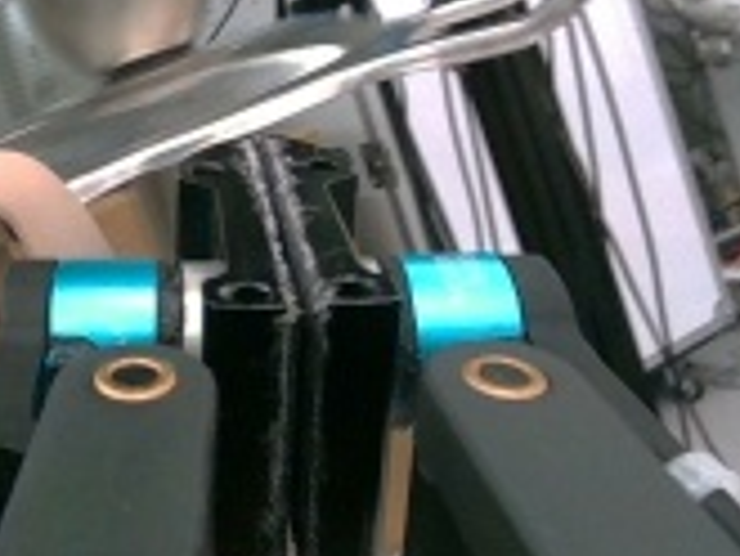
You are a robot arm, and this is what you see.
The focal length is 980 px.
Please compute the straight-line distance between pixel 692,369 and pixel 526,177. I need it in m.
1.42 m
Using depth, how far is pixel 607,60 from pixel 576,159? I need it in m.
1.08 m
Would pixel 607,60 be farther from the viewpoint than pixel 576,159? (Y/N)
Y
